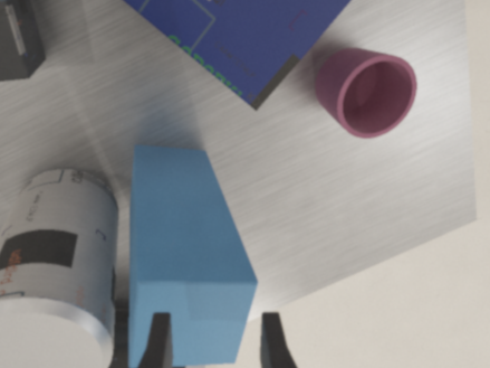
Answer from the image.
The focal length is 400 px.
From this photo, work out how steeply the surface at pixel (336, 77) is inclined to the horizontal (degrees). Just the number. 86
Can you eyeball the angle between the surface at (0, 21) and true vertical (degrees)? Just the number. 90
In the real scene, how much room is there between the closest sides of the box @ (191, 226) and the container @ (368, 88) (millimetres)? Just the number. 78
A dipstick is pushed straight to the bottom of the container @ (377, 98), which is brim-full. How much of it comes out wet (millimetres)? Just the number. 34
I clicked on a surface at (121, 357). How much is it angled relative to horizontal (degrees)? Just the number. 33
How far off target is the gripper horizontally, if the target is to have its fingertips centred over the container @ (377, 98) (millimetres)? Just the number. 122
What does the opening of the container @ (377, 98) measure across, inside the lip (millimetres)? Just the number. 42
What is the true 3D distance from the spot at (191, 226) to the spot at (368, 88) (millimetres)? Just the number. 161
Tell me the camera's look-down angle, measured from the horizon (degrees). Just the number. 58
